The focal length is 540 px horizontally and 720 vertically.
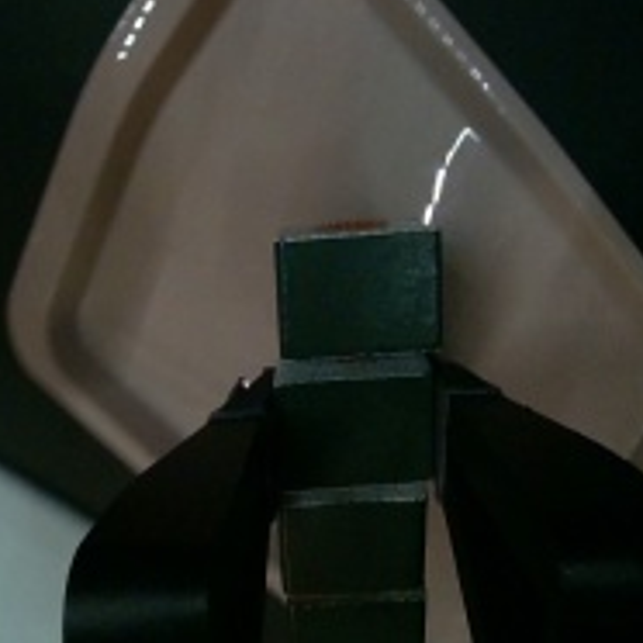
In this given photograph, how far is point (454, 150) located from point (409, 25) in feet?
0.113

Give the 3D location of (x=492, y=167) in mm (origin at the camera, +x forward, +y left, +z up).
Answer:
(187, -59, 40)

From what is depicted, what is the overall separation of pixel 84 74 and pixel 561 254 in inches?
6.88

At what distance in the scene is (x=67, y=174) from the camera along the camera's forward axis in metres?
0.191

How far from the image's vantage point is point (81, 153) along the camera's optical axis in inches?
7.43

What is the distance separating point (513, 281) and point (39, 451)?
0.194 m

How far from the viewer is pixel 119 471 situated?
22.3 centimetres

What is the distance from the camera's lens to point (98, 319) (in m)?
0.206

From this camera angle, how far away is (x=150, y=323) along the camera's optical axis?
20.4 centimetres

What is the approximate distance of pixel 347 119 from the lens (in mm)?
185

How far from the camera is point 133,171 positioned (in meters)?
0.192

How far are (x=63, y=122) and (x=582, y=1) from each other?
179 mm

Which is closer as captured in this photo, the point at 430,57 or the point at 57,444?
the point at 430,57

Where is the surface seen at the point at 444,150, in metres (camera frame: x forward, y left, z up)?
(0.187, -0.042, 0.044)

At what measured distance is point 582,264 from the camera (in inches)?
7.65

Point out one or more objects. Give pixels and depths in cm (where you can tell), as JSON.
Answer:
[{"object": "pink tray", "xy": [209, 198], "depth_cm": 19.1}, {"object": "sushi roll", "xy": [357, 295]}]
